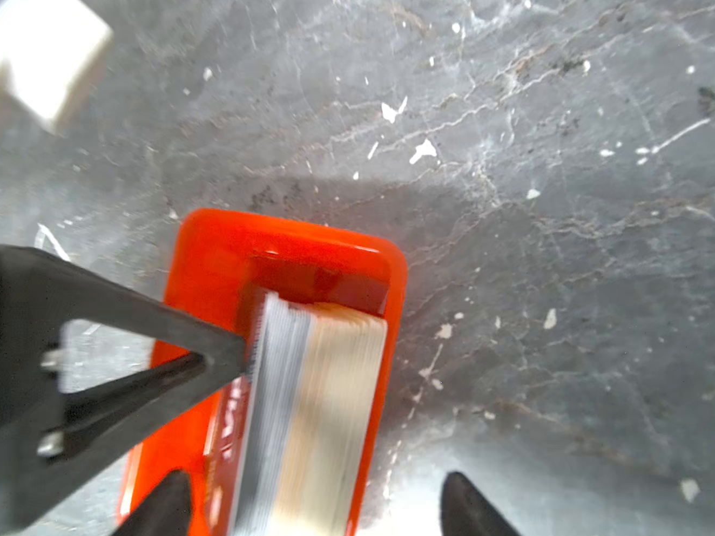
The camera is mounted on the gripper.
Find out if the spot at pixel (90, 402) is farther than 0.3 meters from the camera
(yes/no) No.
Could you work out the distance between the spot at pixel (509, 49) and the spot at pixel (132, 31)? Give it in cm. About 23 centimeters.
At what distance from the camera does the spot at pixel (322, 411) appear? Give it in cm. About 12 centimeters.
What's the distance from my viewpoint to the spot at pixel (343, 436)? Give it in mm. About 114 millimeters.
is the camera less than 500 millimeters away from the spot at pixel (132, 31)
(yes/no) Yes.
